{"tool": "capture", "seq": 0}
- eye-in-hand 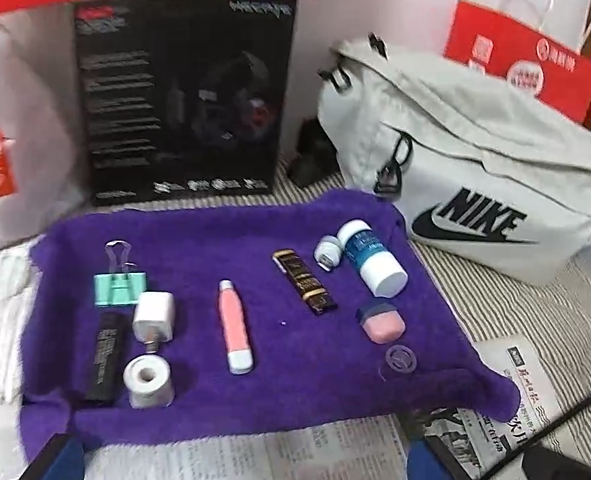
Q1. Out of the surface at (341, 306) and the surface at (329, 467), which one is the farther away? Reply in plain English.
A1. The surface at (341, 306) is deeper.

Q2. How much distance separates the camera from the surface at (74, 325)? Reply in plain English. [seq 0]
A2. It's about 29.3 centimetres away.

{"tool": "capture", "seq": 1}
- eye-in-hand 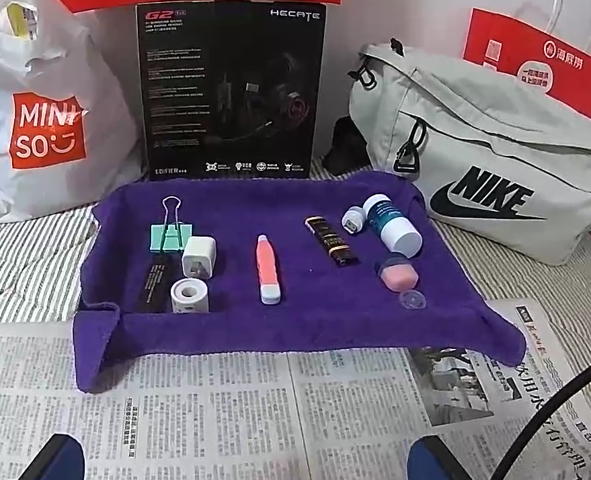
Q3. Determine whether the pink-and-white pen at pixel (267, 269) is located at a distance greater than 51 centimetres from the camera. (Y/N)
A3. N

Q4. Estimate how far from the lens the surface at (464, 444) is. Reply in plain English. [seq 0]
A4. About 27.2 centimetres from the camera.

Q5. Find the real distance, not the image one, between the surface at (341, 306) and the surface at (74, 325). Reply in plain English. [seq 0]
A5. Close to 22.7 centimetres.

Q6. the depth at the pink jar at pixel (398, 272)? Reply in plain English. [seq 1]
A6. Maybe 37.3 centimetres.

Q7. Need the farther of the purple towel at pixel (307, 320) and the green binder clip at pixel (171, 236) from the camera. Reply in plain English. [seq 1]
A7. That would be the green binder clip.

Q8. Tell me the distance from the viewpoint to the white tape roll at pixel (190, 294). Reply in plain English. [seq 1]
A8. Depth: 31.5 centimetres.

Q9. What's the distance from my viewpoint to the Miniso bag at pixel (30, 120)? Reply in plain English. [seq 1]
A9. It's 35.9 centimetres away.

